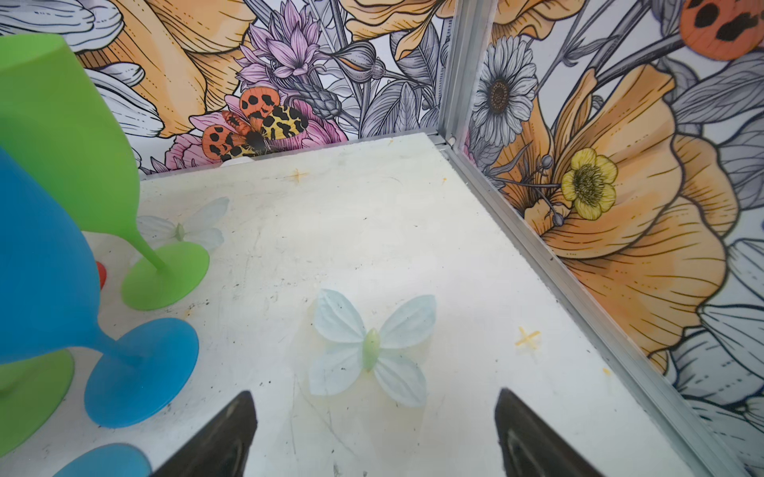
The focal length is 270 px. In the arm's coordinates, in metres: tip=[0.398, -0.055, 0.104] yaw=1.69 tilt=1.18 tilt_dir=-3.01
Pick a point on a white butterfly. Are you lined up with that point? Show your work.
White butterfly: pixel (362, 350)
Where the gripper would land if lowered straight down: (376, 446)
Error right in the picture: about -0.010 m
Error up in the picture: about 0.058 m
Picture right, in the arm's axes = (cos(yaw), sin(yaw)) = (cos(1.69), sin(1.69)) = (-0.119, 0.993)
Picture up, in the arm's axes = (-sin(yaw), cos(yaw)) = (-0.993, -0.119)
Move = error right * picture right + error up * picture up = -0.010 * (-0.119, 0.993) + 0.058 * (-0.993, -0.119) = (-0.056, -0.017) m
Goal = tip + move = (0.398, -0.055) + (-0.056, -0.017) = (0.342, -0.072) m
Length of the move = sqrt((-0.056)^2 + (-0.017)^2) = 0.059 m
Lined up (within 0.02 m)? 0.059 >= 0.02, so no
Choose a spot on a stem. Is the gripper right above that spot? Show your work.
Stem: pixel (667, 45)
Where the gripper would land if lowered straight down: (376, 446)
Error right in the picture: about 0.216 m
Error up in the picture: about 0.207 m
Picture right, in the arm's axes = (cos(yaw), sin(yaw)) = (cos(1.69), sin(1.69)) = (-0.119, 0.993)
Picture up, in the arm's axes = (-sin(yaw), cos(yaw)) = (-0.993, -0.119)
Move = error right * picture right + error up * picture up = 0.216 * (-0.119, 0.993) + 0.207 * (-0.993, -0.119) = (-0.231, 0.190) m
Goal = tip + move = (0.398, -0.055) + (-0.231, 0.190) = (0.167, 0.135) m
Length of the move = sqrt((-0.231)^2 + 0.190^2) = 0.299 m
Lined up (within 0.02 m)? 0.299 >= 0.02, so no
